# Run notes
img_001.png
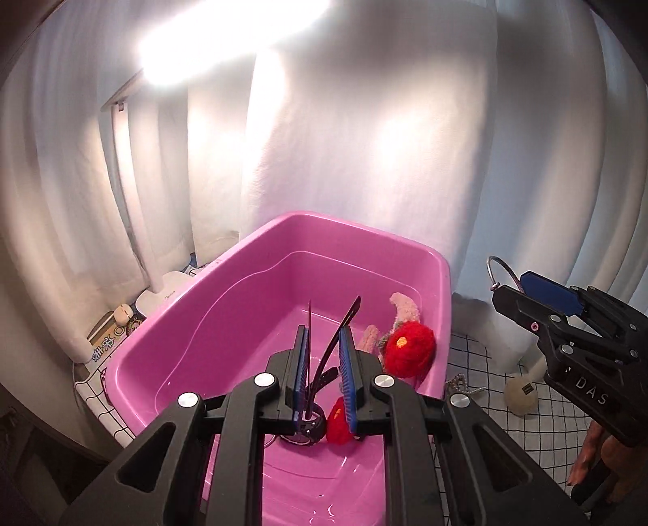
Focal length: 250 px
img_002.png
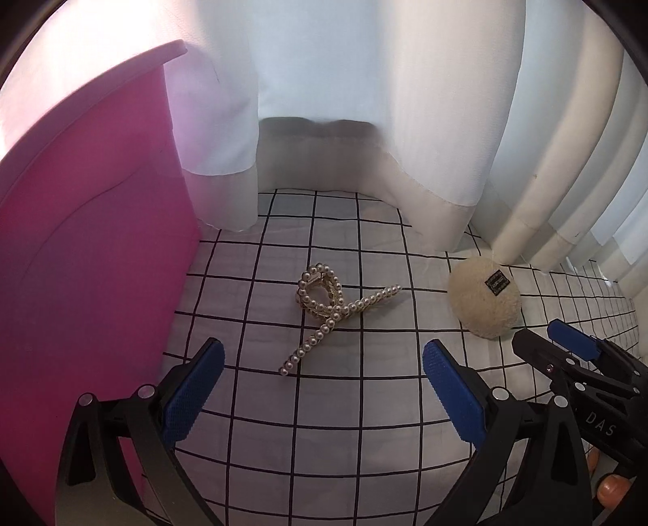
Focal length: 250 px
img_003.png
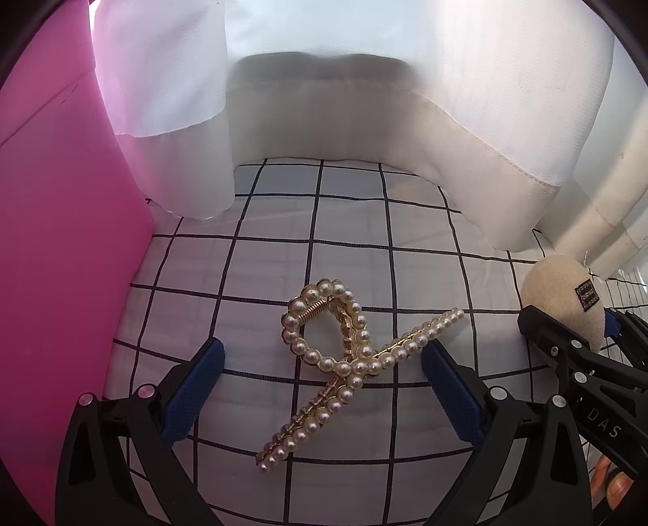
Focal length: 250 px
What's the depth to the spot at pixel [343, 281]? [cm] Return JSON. {"result_cm": 13.2}
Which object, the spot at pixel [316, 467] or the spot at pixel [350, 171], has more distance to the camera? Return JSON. {"result": "spot at pixel [350, 171]"}
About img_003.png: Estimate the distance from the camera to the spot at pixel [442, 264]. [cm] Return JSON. {"result_cm": 13.8}
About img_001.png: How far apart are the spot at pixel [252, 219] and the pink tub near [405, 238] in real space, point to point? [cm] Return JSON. {"result_cm": 21.6}
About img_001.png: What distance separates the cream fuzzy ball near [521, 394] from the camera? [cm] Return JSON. {"result_cm": 28.3}
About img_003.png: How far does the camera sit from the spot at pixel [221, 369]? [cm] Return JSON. {"result_cm": 10.4}
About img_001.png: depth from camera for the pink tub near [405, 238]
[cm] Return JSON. {"result_cm": 33.2}
